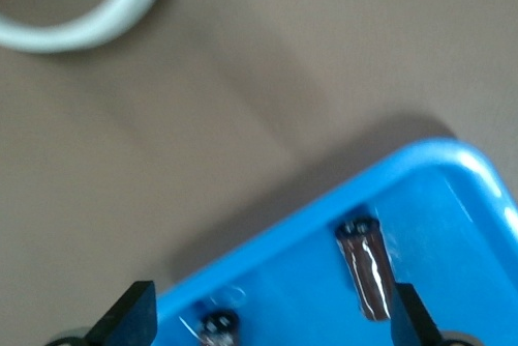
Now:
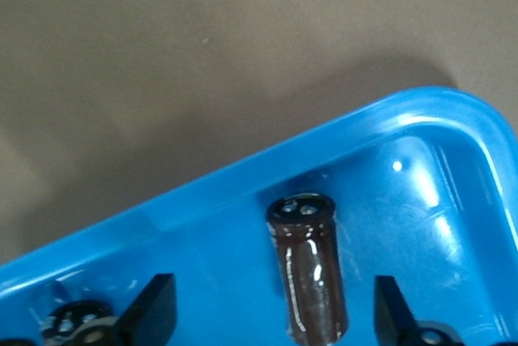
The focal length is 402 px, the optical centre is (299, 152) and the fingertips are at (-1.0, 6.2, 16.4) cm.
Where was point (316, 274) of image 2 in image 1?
[374, 270]
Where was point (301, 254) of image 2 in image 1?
[362, 258]
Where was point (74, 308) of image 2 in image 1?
[213, 315]
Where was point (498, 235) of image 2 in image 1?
[503, 239]
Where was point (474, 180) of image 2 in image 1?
[475, 198]
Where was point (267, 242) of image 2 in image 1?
[338, 252]
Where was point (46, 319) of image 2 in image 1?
[196, 324]
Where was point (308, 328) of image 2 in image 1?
[374, 307]
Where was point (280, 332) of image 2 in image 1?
[355, 314]
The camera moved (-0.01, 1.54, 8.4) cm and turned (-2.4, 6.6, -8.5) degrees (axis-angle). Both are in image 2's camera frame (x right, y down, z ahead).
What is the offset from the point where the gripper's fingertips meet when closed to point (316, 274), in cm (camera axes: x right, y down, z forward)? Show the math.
Same point in image 1: (374, 270)
Lens distortion: small
With the camera's turn undone = (374, 270) rotated by (2.4, -6.6, 8.5) degrees = (310, 257)
Shift in y = 257 − 274 = -17 px
Pixels from centre = 257 − 152 = 105 px
Depth = (focal length × move down − pixels from centre × move ahead) ÷ shift = (402 × 1.54 − 105 × 8.4) ÷ (-17) = (619.08 − 882) ÷ (-17) = -262.92 ÷ (-17) = 15.5 cm
Right of the camera = (x − centre x) × depth ÷ focal length = (316 − 299) × 15.5 ÷ 402 = 0.7 cm
Down from the camera = (y − centre y) × depth ÷ focal length = (274 − 152) × 15.5 ÷ 402 = 4.7 cm
From the fingertips = (right, down, depth) − fingertips = (0.7, 4.7, 15.5) − (-1.0, 6.2, 16.4) = (1.7, -1.5, -0.9) cm
Is that point where the fingertips would close? maybe
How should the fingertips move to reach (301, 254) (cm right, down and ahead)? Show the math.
Same point in image 1: (362, 258)
Lens distortion: small
With the camera's turn undone = (362, 258) rotated by (2.4, -6.6, 8.5) degrees = (300, 244)
Shift in y = 244 − 254 = -10 px
Pixels from centre = 244 − 152 = 92 px
Depth = (focal length × move down − pixels from centre × move ahead) ÷ shift = (402 × 1.54 − 92 × 8.4) ÷ (-10) = (619.08 − 772.8) ÷ (-10) = -153.72 ÷ (-10) = 15.4 cm
Right of the camera = (x − centre x) × depth ÷ focal length = (301 − 299) × 15.4 ÷ 402 = 0.1 cm
Down from the camera = (y − centre y) × depth ÷ focal length = (254 − 152) × 15.4 ÷ 402 = 3.9 cm
From the fingertips = (right, down, depth) − fingertips = (0.1, 3.9, 15.4) − (-1.0, 6.2, 16.4) = (1.1, -2.3, -1.0) cm
Is that point where the fingertips would close? no
